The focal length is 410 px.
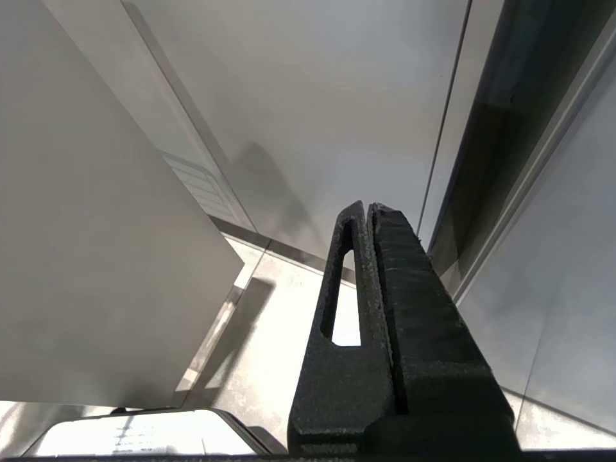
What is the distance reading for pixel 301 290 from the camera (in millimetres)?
849

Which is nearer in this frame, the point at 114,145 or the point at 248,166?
the point at 114,145

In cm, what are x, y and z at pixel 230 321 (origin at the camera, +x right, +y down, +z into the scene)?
(-15.7, 18.5, 85.7)

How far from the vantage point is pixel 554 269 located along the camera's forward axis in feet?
0.914

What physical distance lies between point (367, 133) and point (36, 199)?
0.309 metres

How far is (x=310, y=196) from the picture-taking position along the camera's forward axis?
1.915 ft

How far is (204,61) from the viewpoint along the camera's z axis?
1.369 ft

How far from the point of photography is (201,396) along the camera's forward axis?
32.60 inches

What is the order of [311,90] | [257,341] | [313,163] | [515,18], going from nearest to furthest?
[515,18] → [311,90] → [313,163] → [257,341]

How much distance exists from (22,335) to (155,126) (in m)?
0.316

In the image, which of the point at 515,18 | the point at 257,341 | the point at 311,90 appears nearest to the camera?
the point at 515,18

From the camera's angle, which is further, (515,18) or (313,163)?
(313,163)

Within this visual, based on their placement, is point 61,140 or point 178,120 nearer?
point 61,140

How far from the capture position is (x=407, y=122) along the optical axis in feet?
1.192

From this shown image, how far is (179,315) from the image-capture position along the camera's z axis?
26.56 inches

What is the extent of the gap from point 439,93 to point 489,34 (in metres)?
0.068

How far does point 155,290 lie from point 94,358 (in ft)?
0.366

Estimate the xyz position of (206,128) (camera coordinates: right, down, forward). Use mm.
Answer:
(-130, -132, 541)

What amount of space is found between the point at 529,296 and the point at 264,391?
608mm

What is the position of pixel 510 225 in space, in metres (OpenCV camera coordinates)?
(0.133, -0.004, 0.261)

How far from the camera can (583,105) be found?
0.171m

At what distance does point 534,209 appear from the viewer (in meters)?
0.237

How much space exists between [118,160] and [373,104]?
27.7 centimetres
